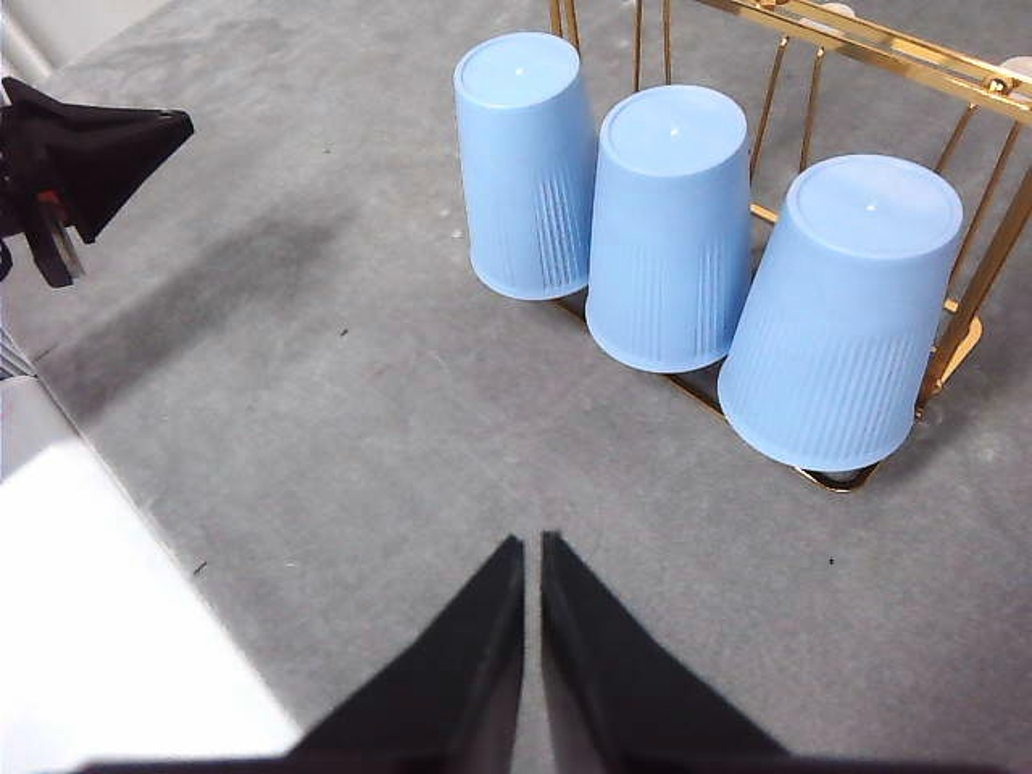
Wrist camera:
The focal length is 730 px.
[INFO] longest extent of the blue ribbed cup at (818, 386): 4in
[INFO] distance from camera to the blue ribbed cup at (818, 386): 10in
